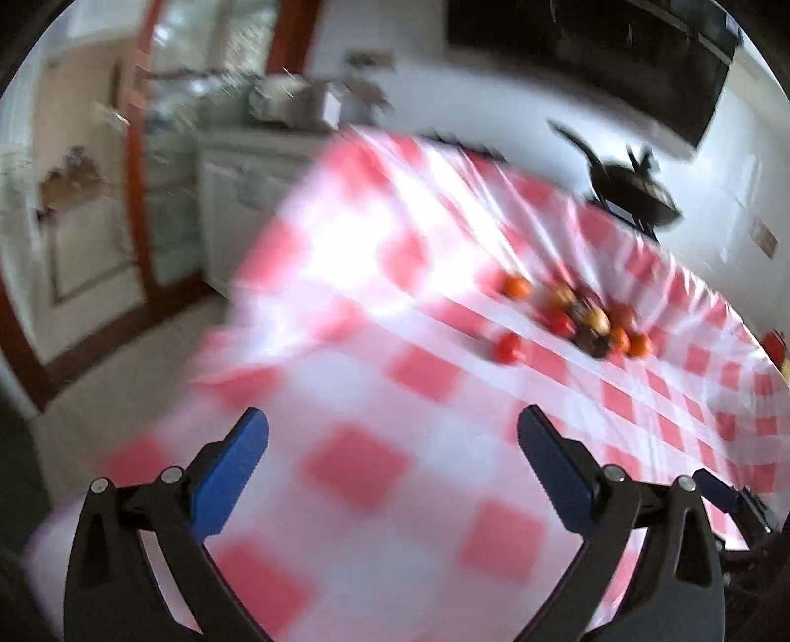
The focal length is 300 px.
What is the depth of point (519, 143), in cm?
84.9
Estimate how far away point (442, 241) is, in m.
0.336
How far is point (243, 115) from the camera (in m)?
1.007
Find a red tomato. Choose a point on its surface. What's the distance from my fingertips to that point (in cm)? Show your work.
Where the fingertips would meet: pixel (393, 404), depth ≈ 13.1 cm
Red tomato: pixel (508, 350), depth ≈ 28.1 cm
Ahead = object depth - fingertip depth = 28.1 - 13.1 = 15.0 cm
Right of the fingertips ≈ 11.2 cm
Down from the fingertips ≈ -0.9 cm
Total distance = sqrt(ahead^2 + right^2 + down^2) = sqrt(15.0^2 + 11.2^2 + (-0.9)^2) = 18.7 cm
